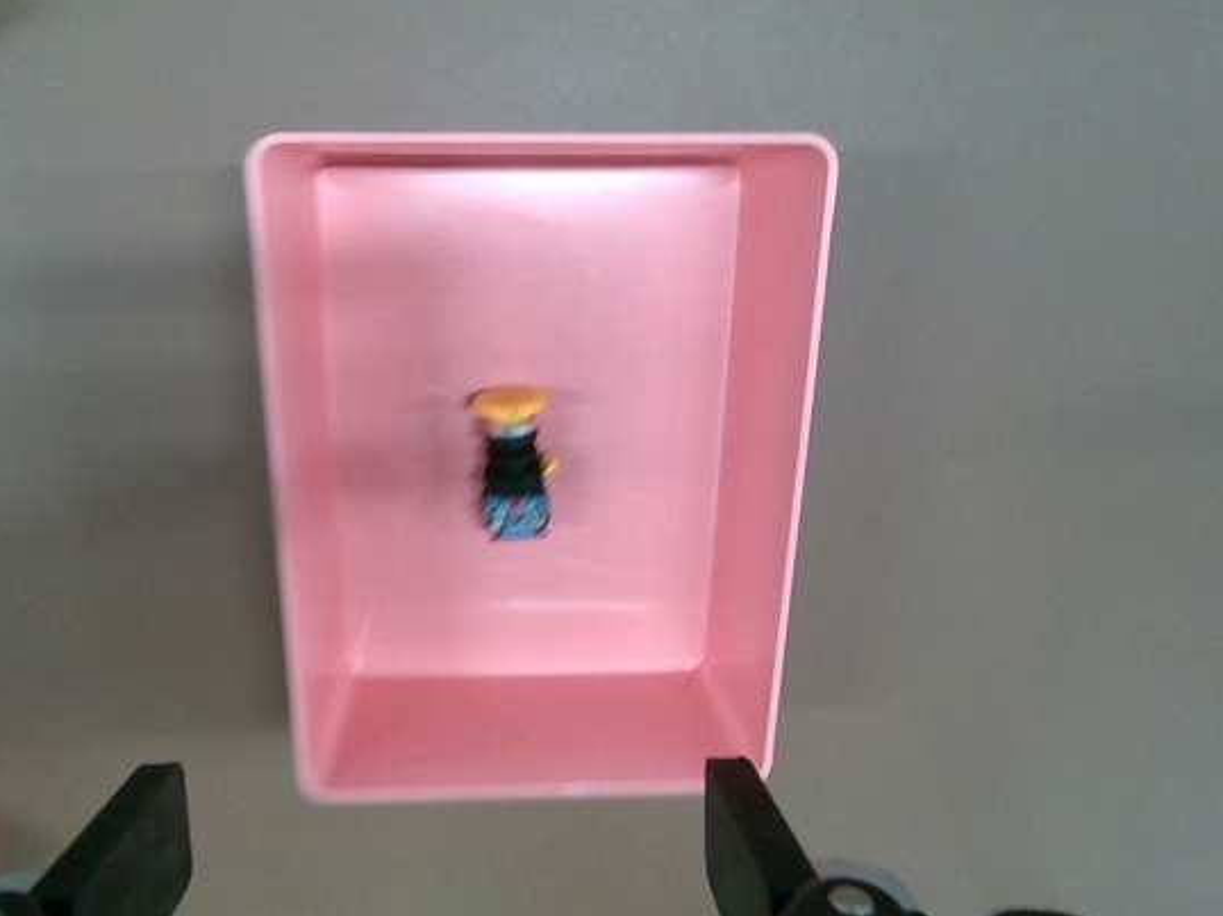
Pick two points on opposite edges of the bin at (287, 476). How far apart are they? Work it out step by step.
Physical span: about 24.5 cm
Edges: (271, 468), (803, 468)
Apparent span = 803 - 271 = 532 px
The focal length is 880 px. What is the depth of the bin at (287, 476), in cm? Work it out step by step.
Depth = focal length * physical span / apparent span = 880 * 24.5 / 532 = 40.5 cm
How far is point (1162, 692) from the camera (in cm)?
56.4
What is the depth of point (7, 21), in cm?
42.2
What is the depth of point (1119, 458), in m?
0.511
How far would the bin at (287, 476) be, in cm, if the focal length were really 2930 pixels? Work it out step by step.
Depth = focal length * physical span / apparent span = 2930 * 24.5 / 532 = 134.9 cm
